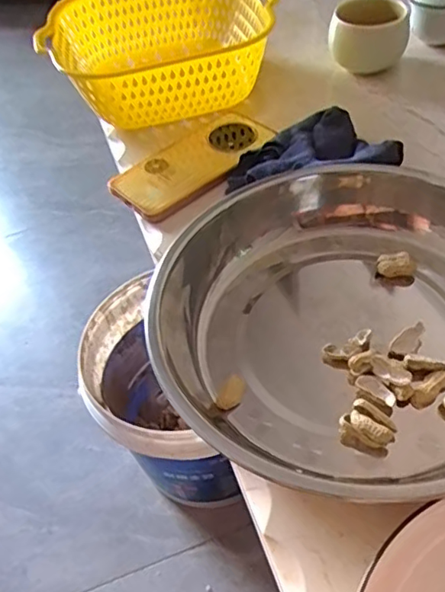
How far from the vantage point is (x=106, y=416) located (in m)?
0.62

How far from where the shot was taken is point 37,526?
0.80m

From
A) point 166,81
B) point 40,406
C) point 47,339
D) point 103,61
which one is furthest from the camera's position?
point 47,339

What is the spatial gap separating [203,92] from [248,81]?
0.05m

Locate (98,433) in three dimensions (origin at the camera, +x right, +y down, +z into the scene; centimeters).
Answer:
(-19.8, 22.0, 88.0)

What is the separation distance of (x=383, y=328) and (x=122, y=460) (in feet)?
1.89

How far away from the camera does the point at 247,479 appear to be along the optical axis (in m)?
0.34

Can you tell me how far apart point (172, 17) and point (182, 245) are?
0.42m

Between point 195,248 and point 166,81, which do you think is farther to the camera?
point 166,81

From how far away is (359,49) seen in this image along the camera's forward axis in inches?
24.08

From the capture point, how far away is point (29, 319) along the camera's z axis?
109.4 cm

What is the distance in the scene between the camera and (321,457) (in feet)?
1.10

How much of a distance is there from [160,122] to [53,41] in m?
0.15

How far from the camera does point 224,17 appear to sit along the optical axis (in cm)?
68.6

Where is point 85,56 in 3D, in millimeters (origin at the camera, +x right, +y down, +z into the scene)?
(-162, -284, 679)

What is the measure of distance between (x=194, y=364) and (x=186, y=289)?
0.06 metres

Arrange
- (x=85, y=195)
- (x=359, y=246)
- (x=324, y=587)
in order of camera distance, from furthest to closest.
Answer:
(x=85, y=195)
(x=359, y=246)
(x=324, y=587)

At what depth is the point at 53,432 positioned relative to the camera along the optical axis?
90.3cm

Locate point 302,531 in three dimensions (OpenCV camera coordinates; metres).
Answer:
(0.046, 0.135, 0.310)

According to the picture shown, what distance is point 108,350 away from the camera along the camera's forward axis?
0.75 meters

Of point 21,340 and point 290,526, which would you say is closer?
point 290,526

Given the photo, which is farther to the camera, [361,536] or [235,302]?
[235,302]

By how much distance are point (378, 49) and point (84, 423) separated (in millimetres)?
688
